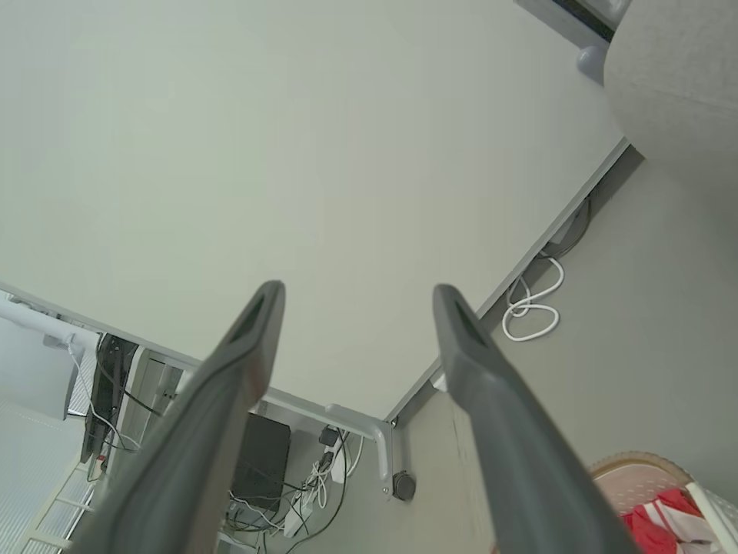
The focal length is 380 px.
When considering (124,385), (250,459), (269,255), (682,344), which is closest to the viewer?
(682,344)

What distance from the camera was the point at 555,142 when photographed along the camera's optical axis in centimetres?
67.7

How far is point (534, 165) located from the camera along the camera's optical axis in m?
0.70

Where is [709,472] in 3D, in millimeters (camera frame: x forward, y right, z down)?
(429, 402, 231)

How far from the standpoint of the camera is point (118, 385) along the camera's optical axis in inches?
44.40

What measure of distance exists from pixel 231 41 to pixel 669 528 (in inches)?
32.79

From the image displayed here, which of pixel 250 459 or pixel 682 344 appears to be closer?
pixel 682 344

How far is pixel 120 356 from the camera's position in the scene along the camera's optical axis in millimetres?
1094

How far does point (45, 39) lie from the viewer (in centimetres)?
56.5

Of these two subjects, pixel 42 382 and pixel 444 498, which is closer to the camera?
pixel 444 498

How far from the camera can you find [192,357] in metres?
0.93

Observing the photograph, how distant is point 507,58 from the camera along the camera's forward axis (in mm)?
605

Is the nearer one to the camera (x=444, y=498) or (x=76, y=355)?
(x=444, y=498)

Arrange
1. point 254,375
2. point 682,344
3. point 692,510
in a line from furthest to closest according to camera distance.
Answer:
point 682,344, point 692,510, point 254,375

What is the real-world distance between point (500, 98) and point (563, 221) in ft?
0.91

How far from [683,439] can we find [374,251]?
0.57 meters

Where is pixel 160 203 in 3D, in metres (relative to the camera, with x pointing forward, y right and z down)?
(0.722, -0.409, -0.143)

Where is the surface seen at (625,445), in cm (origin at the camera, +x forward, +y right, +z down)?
(53.4, 36.7, 24.2)

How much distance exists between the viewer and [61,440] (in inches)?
95.04

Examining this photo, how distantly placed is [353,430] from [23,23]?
110.2cm

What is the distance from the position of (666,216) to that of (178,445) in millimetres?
783

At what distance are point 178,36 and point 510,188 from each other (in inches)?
24.54

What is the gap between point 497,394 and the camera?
7.1 cm
